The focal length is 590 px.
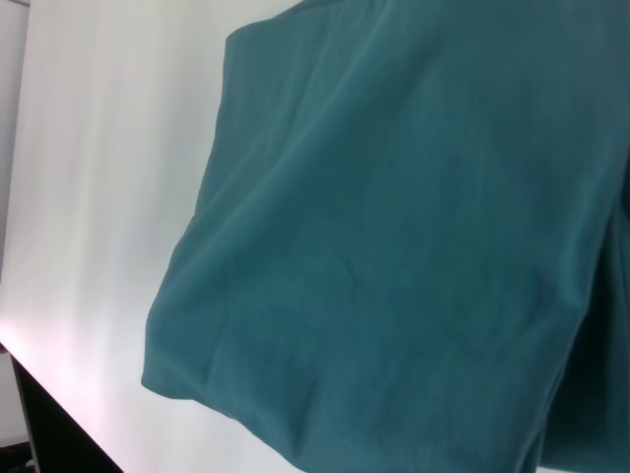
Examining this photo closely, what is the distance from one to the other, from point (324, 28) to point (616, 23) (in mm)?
163

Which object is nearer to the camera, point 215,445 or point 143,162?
point 215,445

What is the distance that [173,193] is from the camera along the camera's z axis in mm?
468

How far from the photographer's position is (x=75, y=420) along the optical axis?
1.896 feet

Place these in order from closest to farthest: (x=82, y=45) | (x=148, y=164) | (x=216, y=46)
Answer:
(x=216, y=46)
(x=148, y=164)
(x=82, y=45)

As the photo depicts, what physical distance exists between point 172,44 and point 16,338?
0.445 metres

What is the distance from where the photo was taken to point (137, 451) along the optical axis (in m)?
0.488

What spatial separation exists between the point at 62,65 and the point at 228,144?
0.362 meters

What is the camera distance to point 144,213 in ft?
1.645

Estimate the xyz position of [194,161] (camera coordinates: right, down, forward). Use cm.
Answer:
(-9.4, -5.9, 44.6)

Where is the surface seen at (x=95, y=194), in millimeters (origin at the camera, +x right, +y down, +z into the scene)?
(-215, -43, 575)

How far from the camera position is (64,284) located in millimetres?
621

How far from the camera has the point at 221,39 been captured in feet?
1.389

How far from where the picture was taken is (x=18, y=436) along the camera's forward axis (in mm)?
1900

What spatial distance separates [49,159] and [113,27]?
0.190 meters

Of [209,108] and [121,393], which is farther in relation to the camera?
[121,393]

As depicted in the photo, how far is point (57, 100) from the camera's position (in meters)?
0.659

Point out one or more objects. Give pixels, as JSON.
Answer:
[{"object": "shirt", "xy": [394, 247]}]
